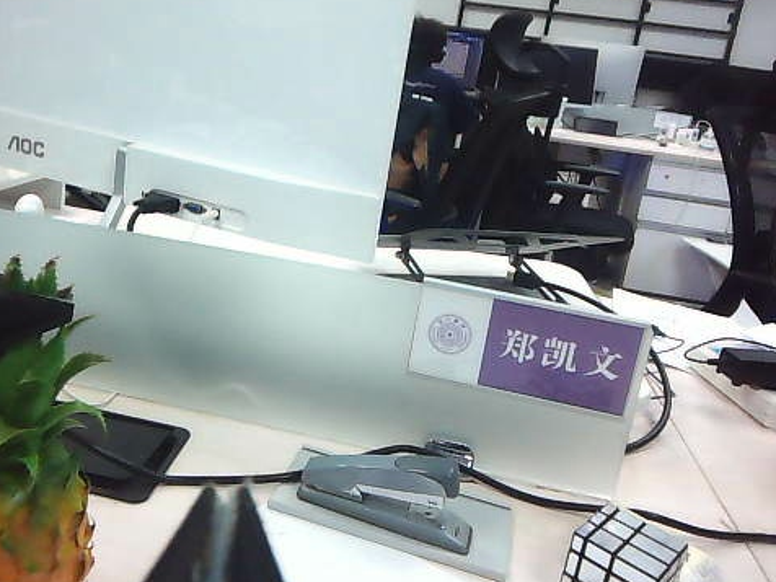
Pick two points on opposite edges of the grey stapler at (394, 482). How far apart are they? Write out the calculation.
Actual size: about 5.7 cm
Endpoints: (380, 527), (404, 455)
Size in pixels = sqrt((404 - 380)^2 + (527 - 455)^2) = 76 px
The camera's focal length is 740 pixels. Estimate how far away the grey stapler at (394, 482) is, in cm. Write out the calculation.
Depth = focal length * actual size / size in pixels = 740 * 5.7 / 76 = 55.5 cm
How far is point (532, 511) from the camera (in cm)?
61.2
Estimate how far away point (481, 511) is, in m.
0.596
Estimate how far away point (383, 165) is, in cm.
74.3
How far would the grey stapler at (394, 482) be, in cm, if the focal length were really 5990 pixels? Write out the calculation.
Depth = focal length * actual size / size in pixels = 5990 * 5.7 / 76 = 449.2 cm
